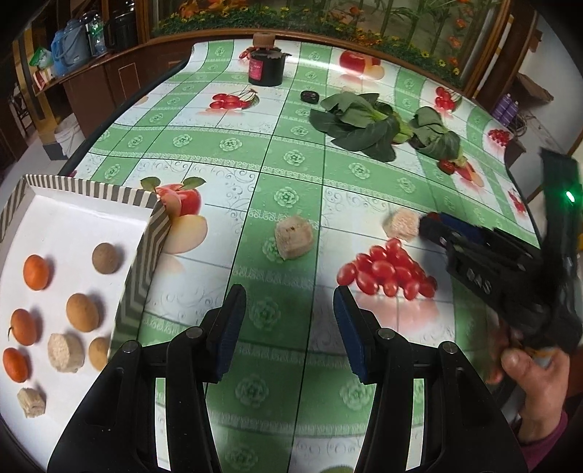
the table at (x=292, y=171) distance from viewpoint: 8.1 inches
range to the point at (x=444, y=166): 9.9 inches
farther one between the striped-rim tray at (x=146, y=251) and the point at (x=280, y=116): The point at (x=280, y=116)
the point at (x=107, y=152) vs the point at (x=251, y=393) closest: The point at (x=251, y=393)
distance from camera to the point at (x=222, y=315): 3.5 inches
front-most of the point at (x=102, y=228), the point at (x=208, y=114): The point at (x=102, y=228)
